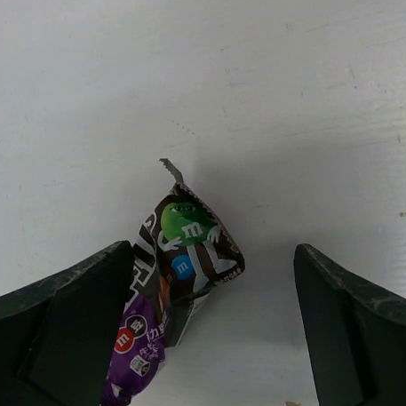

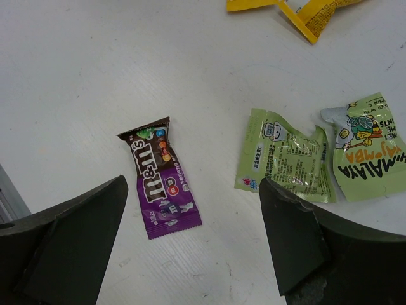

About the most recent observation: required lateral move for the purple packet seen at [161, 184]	left
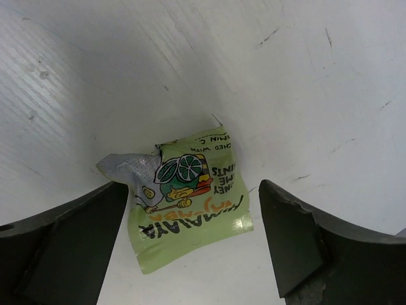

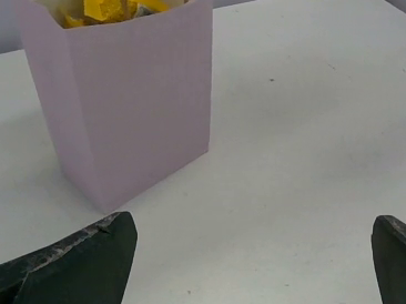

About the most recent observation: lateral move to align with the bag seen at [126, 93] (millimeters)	left: 119
